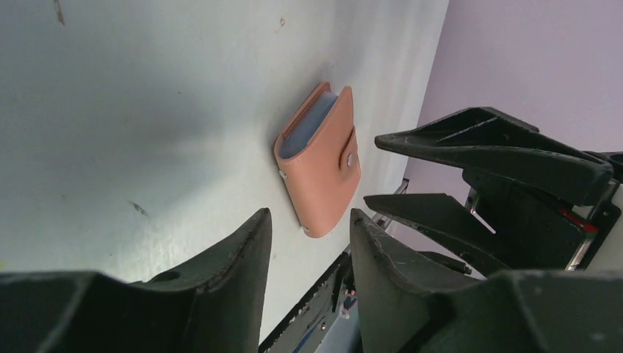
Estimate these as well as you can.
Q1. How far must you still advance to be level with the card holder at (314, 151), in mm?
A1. approx. 54 mm

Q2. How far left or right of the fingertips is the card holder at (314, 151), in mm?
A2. right 3 mm

